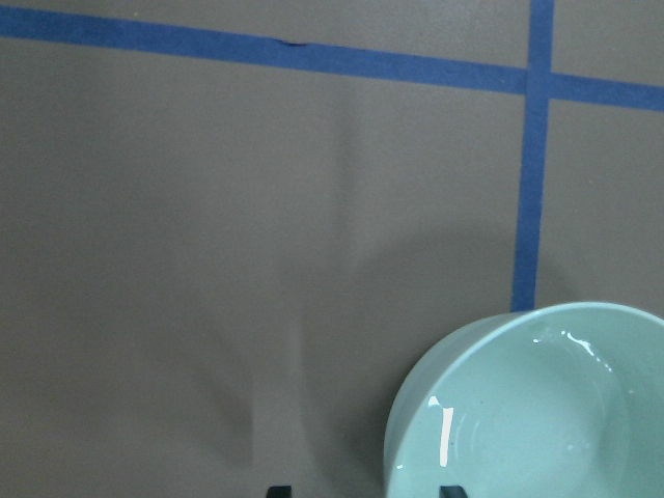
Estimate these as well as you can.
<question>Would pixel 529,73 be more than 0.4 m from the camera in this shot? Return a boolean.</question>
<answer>False</answer>
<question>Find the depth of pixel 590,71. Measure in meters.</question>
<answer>~0.188 m.</answer>
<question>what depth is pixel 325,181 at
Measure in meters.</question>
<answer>~0.175 m.</answer>
